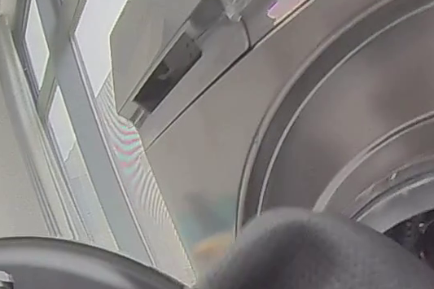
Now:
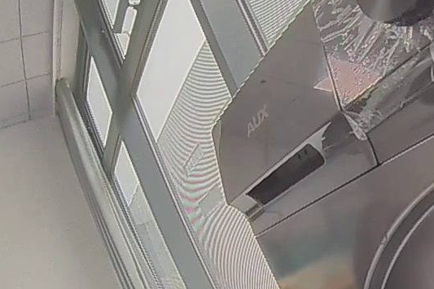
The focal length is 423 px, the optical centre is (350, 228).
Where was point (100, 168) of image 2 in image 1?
[34, 112]
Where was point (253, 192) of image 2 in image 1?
[138, 97]
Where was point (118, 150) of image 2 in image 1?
[53, 93]
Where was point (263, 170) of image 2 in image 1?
[147, 70]
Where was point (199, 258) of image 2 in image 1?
[129, 208]
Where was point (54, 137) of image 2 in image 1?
out of view
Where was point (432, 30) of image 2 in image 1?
out of view
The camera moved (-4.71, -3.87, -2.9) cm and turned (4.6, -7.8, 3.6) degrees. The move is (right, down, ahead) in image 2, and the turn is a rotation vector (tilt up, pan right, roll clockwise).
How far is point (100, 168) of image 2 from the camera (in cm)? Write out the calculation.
In image 1: (34, 112)
Lens distortion: too large to triangulate
Depth ≈ 347.2 cm
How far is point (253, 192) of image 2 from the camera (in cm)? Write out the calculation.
In image 1: (138, 97)
Lens distortion: too large to triangulate
Depth ≈ 37.7 cm
